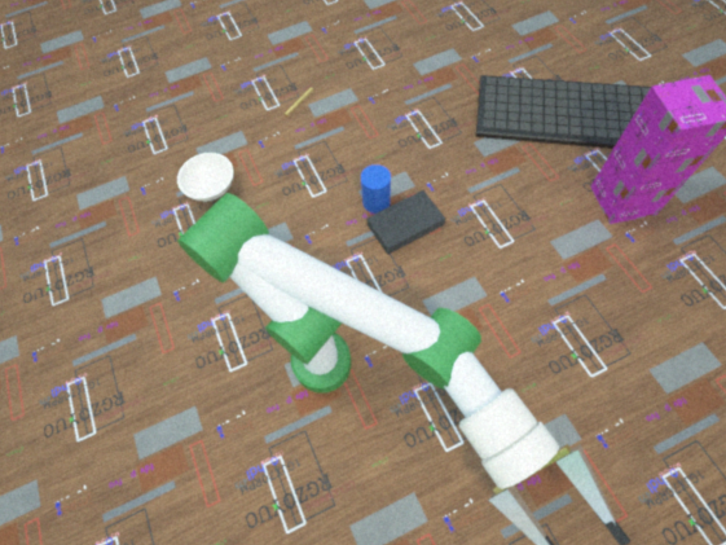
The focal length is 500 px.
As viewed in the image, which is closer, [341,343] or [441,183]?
[341,343]

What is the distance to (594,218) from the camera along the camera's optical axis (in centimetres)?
74.3

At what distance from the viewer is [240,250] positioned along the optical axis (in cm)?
45.3

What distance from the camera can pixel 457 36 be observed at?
923mm

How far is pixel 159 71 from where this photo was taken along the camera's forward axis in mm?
917

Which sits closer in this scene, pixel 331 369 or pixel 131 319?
pixel 331 369

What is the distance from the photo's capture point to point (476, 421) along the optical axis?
48.5 cm

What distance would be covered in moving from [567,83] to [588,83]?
0.033 meters

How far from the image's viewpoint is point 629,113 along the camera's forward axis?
805 millimetres

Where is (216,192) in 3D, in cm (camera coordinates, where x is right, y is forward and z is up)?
(-22.3, 75.2, 12.2)

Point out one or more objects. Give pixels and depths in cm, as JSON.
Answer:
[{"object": "bowl", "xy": [206, 176], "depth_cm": 80.0}, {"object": "keyboard", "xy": [555, 110], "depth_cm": 81.7}, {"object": "box", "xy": [663, 146], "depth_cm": 59.3}]

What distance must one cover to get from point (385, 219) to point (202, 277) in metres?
0.279

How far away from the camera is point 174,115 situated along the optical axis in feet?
2.844

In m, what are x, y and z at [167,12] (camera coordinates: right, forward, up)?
(-0.399, 0.993, 0.530)

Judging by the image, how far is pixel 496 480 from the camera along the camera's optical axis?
486mm

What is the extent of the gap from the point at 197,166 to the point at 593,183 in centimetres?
61.1

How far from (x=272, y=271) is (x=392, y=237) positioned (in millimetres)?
289

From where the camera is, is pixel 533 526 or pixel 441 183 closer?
pixel 533 526
